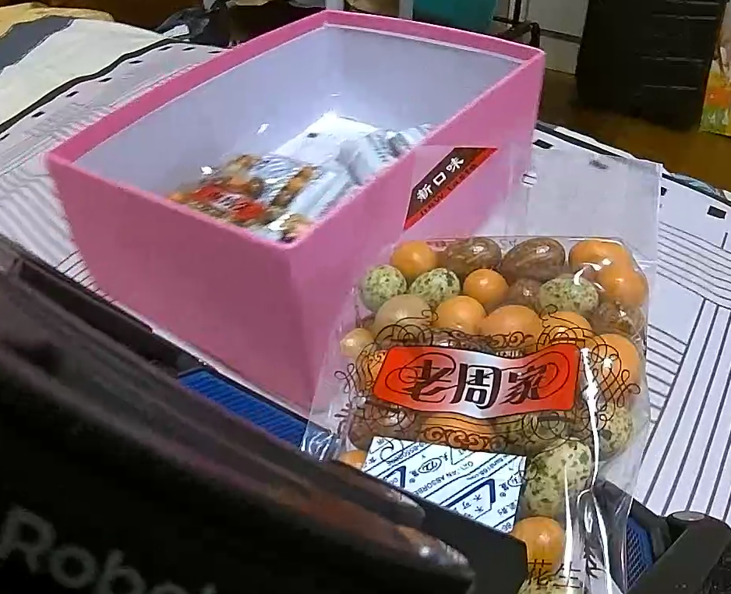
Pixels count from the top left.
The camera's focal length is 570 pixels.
Q1. Determine whether the point at (x=674, y=262) or the point at (x=696, y=369) is closer to the camera.
A1. point at (x=696, y=369)

Q2. Could you estimate how far the point at (x=566, y=146) is from the camera? Give it in cm.
A2. 48.9

Q3. Find the real distance, not the image one, between the point at (x=219, y=30) and the point at (x=312, y=124). Give it in cm.
A3. 86.3

Q4. Say the depth of the point at (x=312, y=124). Give it in cm.
A4. 52.1

